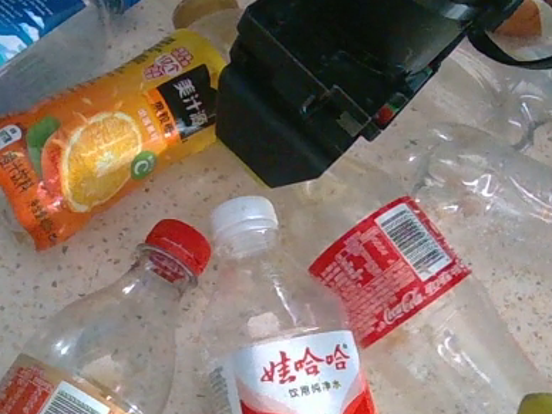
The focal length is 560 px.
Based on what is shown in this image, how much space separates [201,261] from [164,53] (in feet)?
0.34

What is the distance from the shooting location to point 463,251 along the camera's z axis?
0.32 metres

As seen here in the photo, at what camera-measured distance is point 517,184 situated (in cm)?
32.9

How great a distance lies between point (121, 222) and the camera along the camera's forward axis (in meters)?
0.29

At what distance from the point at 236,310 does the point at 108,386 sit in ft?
0.20

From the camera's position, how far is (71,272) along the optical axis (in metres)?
0.27

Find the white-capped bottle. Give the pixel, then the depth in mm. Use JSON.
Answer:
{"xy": [290, 404], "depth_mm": 203}

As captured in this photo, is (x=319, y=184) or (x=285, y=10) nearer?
(x=285, y=10)

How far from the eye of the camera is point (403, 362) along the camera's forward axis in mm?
285

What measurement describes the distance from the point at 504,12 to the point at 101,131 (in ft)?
0.55

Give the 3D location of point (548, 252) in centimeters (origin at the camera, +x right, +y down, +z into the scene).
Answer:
(15.5, 2.6, 32.6)

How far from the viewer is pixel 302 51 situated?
0.656 feet

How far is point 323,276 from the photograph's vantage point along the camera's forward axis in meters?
0.25

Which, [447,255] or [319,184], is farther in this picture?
[319,184]

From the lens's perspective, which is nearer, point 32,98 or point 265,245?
point 265,245

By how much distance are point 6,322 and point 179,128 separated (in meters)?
0.12

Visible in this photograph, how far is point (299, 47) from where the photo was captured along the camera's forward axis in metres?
0.20

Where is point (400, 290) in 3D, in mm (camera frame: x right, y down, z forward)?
(52, 35, 237)
